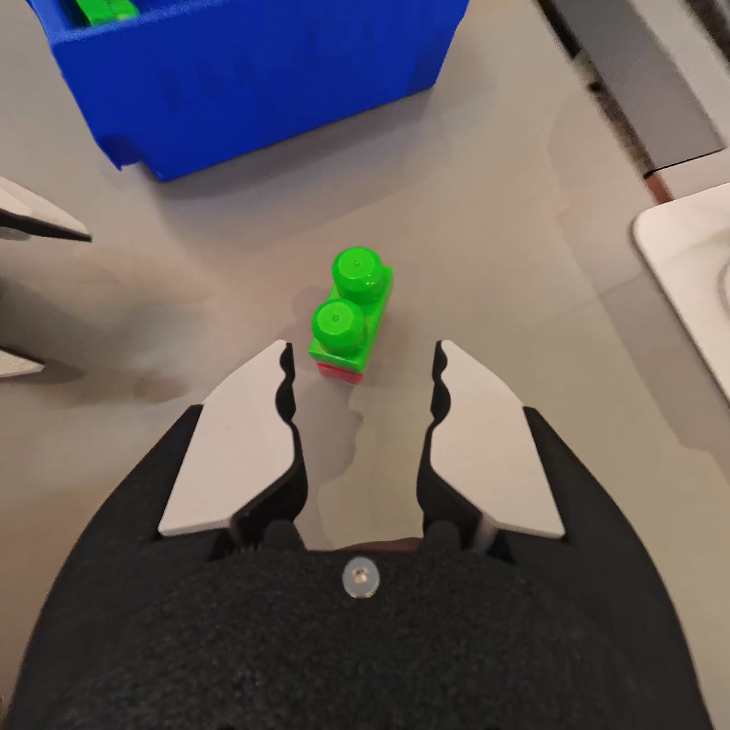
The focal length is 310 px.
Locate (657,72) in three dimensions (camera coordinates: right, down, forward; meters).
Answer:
(0.312, -0.312, 0.327)

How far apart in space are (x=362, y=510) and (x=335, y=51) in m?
0.323

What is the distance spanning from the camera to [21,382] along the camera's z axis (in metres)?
0.209

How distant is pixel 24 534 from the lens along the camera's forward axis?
0.191m

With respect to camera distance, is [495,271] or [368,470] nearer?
[368,470]

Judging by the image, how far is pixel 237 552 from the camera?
65mm

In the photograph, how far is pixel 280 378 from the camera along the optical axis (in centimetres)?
10.1

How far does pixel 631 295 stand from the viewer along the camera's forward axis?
0.879 feet

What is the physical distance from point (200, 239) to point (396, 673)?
0.281 m

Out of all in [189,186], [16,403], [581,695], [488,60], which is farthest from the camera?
[488,60]

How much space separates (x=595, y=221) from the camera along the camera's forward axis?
28.1cm

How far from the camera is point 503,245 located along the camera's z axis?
0.267m

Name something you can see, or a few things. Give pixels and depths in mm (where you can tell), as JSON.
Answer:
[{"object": "green block", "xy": [351, 316], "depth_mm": 153}, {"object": "red strip", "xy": [341, 371]}]

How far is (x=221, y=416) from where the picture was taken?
8.6 centimetres

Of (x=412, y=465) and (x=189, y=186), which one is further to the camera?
(x=189, y=186)

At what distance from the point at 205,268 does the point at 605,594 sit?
0.274 meters

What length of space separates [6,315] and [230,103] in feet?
0.714

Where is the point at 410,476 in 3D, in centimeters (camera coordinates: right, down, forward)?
(3.3, 8.1, 22.0)
